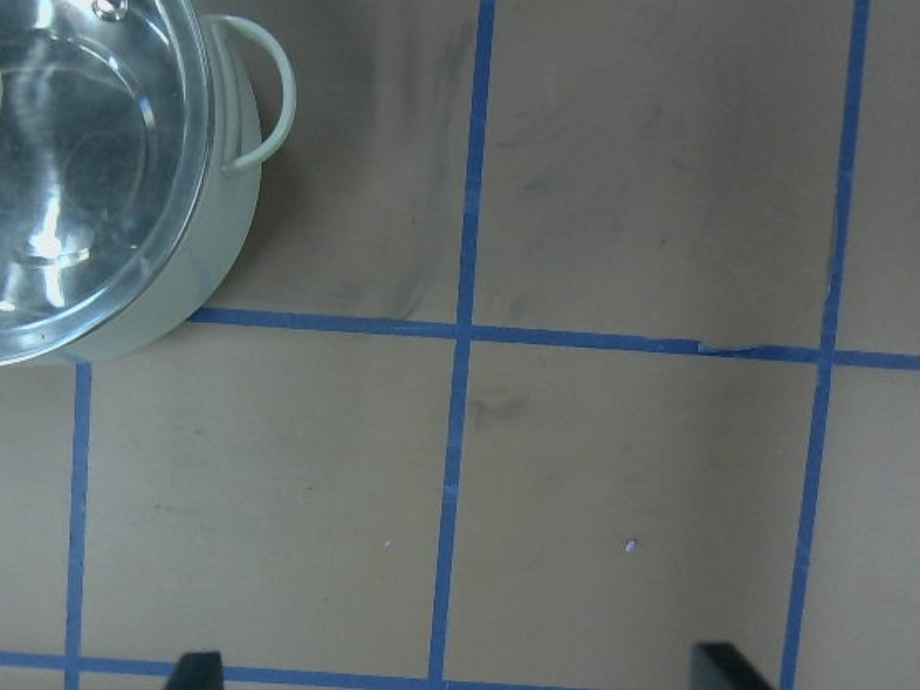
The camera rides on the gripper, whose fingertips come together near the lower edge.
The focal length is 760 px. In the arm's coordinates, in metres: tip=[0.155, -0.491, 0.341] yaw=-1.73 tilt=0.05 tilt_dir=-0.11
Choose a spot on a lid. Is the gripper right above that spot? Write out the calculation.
Lid: at (32, 111)
Going straight down, the gripper lands at: (416, 448)
Error right in the image ≈ -0.193 m
Error up in the image ≈ 0.189 m
Image right, in the arm's axes = (cos(yaw), sin(yaw)) = (cos(-1.73), sin(-1.73)) = (-0.159, -0.987)
Image up, in the arm's axes = (-sin(yaw), cos(yaw)) = (0.987, -0.159)
Move = error right × image right + error up × image up = -0.193 × (-0.159, -0.987) + 0.189 × (0.987, -0.159) = (0.217, 0.160) m
Target = tip + move = (0.155, -0.491) + (0.217, 0.160) = (0.372, -0.331) m
Length of the move = √(0.217² + 0.160²) = 0.270 m
Lined up (within 0.02 m)? 0.270 ≥ 0.02, so no
